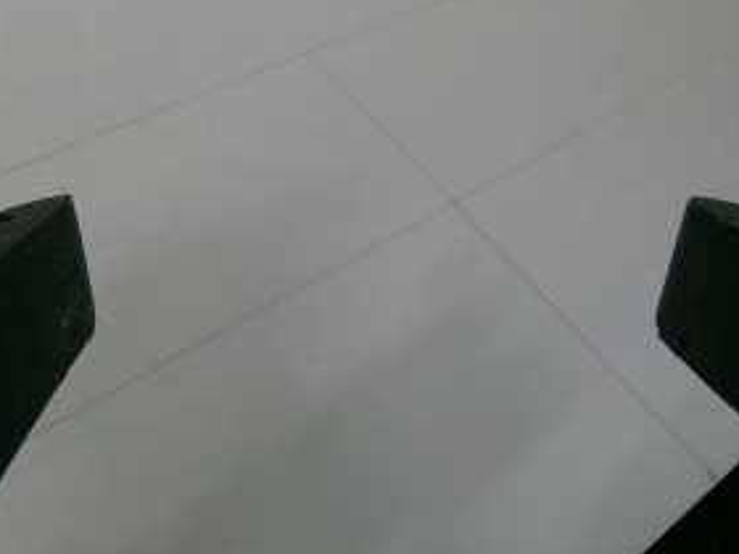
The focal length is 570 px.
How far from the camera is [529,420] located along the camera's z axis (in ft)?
0.528

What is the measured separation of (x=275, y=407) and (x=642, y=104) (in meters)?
0.185

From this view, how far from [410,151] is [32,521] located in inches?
6.32

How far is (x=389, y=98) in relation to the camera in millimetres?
222

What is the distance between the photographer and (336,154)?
20.5cm

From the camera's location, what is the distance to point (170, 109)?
0.689 ft

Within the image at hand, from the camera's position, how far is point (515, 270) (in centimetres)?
18.6

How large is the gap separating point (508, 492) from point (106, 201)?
15.2 centimetres

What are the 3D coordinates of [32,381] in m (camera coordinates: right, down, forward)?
(-0.044, 0.014, 0.073)

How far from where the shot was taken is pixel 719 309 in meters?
0.082

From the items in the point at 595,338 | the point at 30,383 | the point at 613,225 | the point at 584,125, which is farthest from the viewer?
the point at 584,125

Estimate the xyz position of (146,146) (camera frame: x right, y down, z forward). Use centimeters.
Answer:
(-8.0, -4.7, 20.0)

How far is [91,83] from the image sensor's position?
0.214 m

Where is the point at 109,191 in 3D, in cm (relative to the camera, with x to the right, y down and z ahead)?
(-8.8, -2.9, 18.9)

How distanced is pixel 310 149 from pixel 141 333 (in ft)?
0.288

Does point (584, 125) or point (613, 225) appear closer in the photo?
point (613, 225)

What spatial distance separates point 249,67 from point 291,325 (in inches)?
4.57

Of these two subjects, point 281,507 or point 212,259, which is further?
point 212,259

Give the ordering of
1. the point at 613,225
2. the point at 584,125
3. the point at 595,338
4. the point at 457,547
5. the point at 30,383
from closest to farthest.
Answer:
1. the point at 30,383
2. the point at 457,547
3. the point at 595,338
4. the point at 613,225
5. the point at 584,125

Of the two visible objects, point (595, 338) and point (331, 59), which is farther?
point (331, 59)

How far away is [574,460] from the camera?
0.514ft

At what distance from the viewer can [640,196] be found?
0.676 feet

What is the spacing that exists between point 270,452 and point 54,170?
125 millimetres
